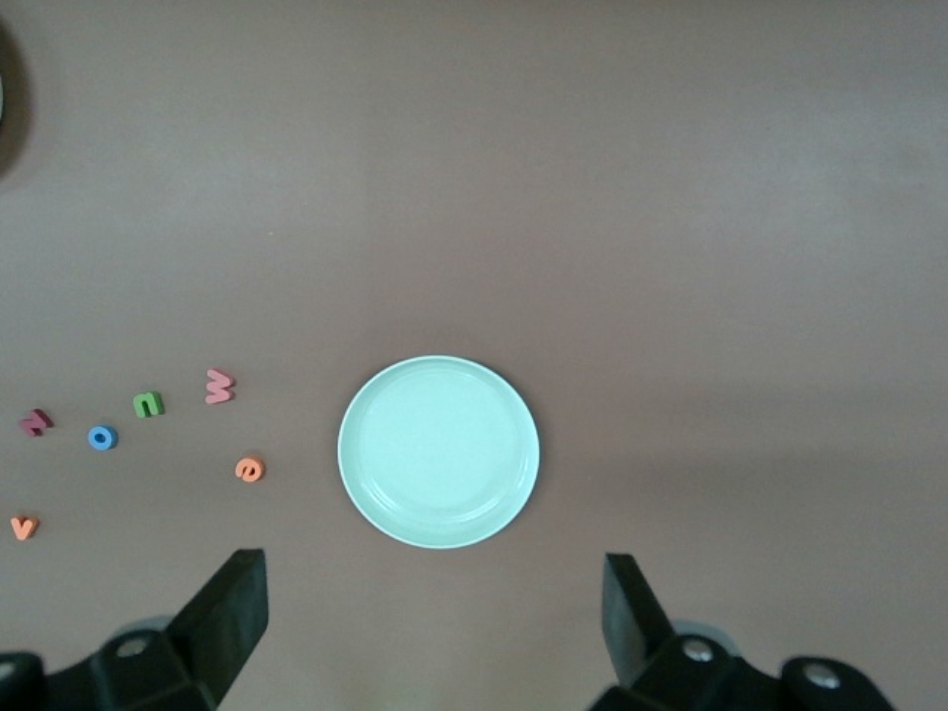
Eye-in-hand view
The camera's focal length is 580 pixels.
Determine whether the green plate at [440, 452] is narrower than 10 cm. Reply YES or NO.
NO
